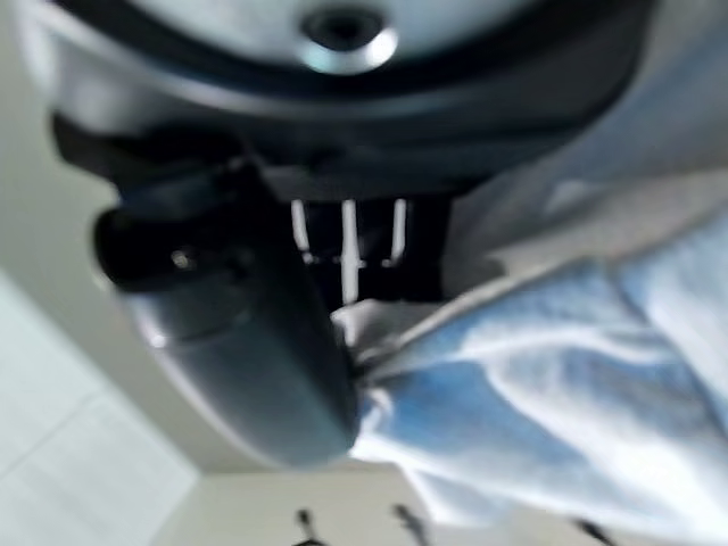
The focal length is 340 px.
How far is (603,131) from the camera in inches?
3.05

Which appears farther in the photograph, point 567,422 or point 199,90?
point 567,422

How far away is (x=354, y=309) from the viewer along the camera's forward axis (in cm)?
9.3

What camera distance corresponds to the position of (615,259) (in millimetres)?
68

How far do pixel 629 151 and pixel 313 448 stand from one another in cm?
9.4

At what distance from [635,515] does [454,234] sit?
2.96 inches

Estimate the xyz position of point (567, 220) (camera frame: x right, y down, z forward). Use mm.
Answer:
(48, -15, 81)

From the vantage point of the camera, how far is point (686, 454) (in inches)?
2.56

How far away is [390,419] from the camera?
8.2 cm

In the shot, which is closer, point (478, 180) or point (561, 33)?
point (561, 33)

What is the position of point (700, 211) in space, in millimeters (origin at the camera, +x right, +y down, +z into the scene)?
(64, -14, 64)

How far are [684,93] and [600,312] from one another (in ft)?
0.159

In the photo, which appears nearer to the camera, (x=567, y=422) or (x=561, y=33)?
(x=561, y=33)

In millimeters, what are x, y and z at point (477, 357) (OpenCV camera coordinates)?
(27, 17, 80)

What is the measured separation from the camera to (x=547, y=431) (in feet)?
0.268

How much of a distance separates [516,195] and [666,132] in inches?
1.27

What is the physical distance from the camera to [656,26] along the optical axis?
62 mm

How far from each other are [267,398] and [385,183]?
48 mm

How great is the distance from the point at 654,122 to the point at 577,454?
7.5 cm

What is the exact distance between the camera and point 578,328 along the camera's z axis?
7.2 cm

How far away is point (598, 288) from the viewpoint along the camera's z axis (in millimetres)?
69
